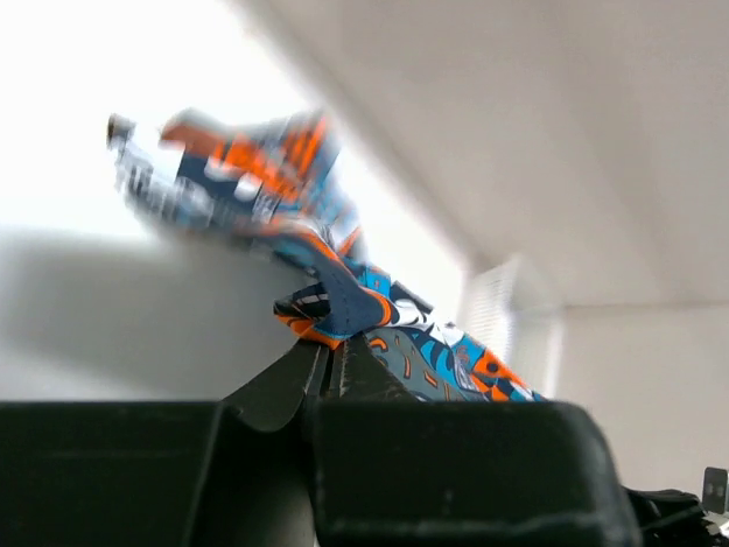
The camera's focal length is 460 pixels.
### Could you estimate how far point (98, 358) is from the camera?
Its depth is about 46.6cm.

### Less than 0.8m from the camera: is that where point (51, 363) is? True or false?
true

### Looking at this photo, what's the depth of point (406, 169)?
It's about 83.0cm away.

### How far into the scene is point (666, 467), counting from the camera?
Approximately 79.7cm.

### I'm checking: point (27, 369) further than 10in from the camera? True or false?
true

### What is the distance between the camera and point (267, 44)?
Point (267, 44) sits about 66.0cm away.

